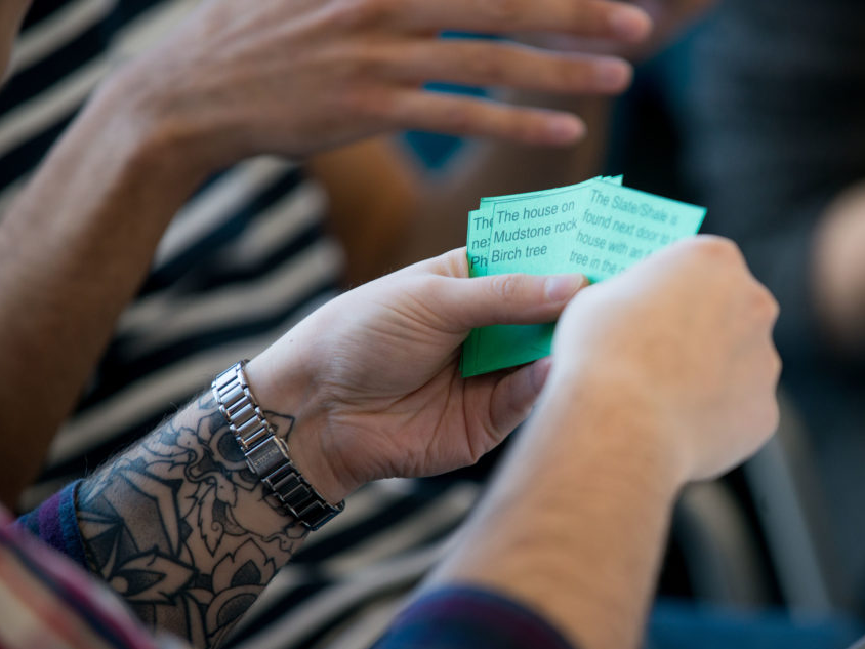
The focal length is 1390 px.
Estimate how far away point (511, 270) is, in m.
0.457
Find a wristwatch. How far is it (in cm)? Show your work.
Pixel: (268, 450)
Endpoints: (219, 375), (318, 528)
Apparent size = √((318 - 219)² + (528 - 375)²) = 182 px
Physical size ≈ 6.3 cm
Distance = focal length × physical size / apparent size = 1390 × 6.3 / 182 = 48.1 cm
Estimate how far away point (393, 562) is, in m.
0.684
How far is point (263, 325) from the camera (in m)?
0.705
